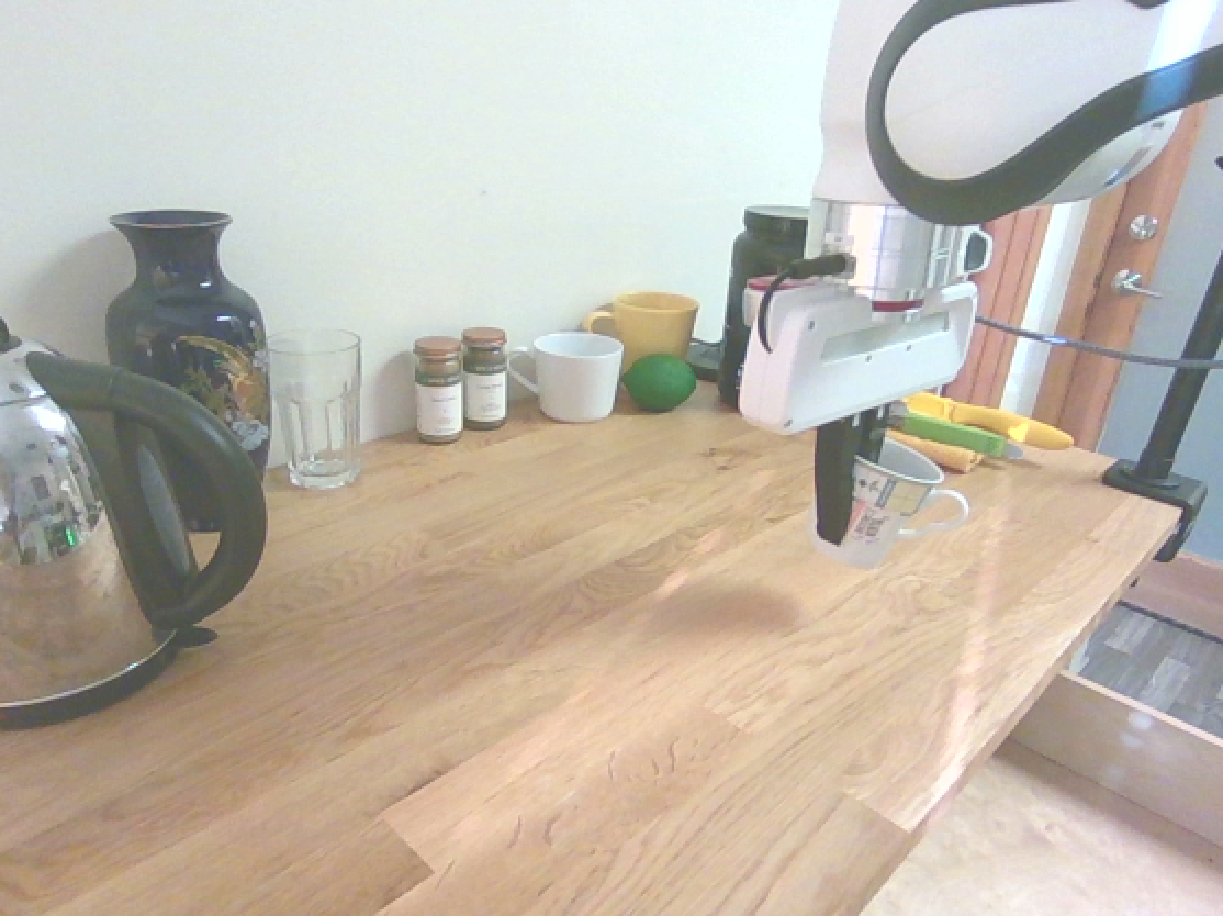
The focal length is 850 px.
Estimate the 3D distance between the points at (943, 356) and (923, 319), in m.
0.040
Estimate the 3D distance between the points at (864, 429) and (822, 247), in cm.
12.5
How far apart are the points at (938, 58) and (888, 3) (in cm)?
12.0
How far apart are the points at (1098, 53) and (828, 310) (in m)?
0.183
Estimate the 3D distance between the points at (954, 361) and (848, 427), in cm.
10.7
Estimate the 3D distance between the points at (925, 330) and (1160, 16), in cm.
25.8
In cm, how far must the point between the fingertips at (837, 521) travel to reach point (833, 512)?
1.5
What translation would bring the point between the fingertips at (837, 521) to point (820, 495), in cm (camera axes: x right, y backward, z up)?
-1.5, 0.9, 1.9
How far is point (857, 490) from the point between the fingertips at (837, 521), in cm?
2.9
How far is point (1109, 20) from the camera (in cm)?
31.8
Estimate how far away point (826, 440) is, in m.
0.565
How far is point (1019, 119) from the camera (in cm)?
34.1
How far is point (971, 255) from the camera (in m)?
0.531
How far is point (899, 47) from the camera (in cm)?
37.0
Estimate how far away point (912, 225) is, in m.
0.478
